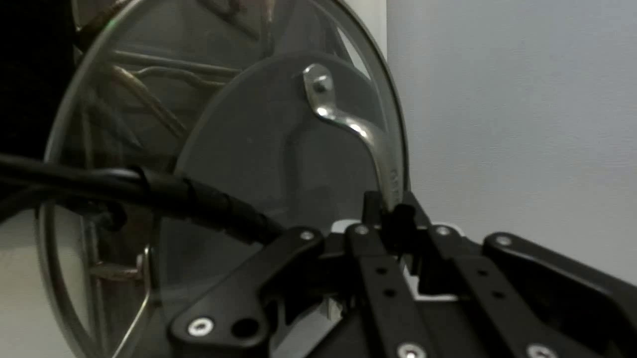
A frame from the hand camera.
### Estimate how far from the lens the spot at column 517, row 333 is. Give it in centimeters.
7.6 centimeters

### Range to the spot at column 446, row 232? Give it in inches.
5.3 inches

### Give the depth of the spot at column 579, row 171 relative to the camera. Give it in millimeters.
331 millimeters

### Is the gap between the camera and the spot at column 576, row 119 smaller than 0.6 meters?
yes

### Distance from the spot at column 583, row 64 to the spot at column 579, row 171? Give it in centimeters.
9.3 centimeters

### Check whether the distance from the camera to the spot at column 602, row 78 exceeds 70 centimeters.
no

